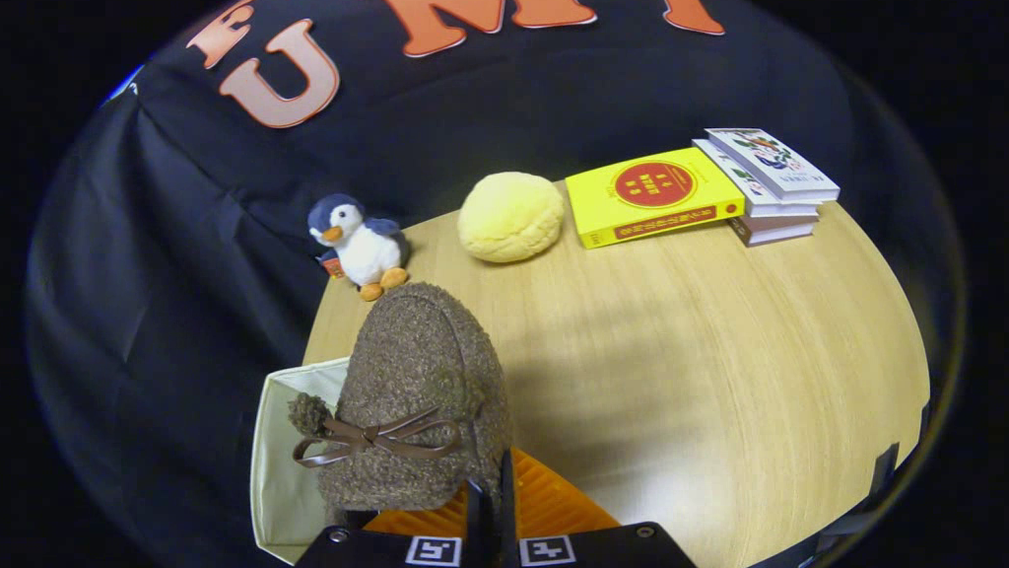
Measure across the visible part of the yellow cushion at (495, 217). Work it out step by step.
Physical size ≈ 16.2 cm
Edges: (457, 217), (564, 217)
Size in pixels = 564 - 457 = 107 px
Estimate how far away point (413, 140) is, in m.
0.58
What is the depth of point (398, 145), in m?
0.59
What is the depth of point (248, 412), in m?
0.68
